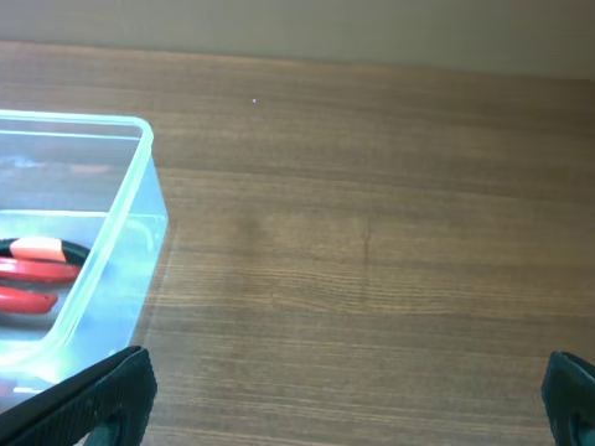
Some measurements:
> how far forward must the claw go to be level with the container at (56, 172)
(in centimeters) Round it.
Something like 24 cm.
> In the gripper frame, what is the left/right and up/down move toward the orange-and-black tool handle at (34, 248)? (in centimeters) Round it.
Move the gripper 24 cm left and 7 cm down.
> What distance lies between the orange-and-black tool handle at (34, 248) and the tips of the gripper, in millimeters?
It's 321 mm.
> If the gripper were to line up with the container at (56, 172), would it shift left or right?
The answer is left.
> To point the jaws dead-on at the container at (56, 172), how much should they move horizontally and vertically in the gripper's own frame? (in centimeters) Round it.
The alignment correction needed for the container at (56, 172) in the end effector's frame is 24 cm left and 3 cm down.
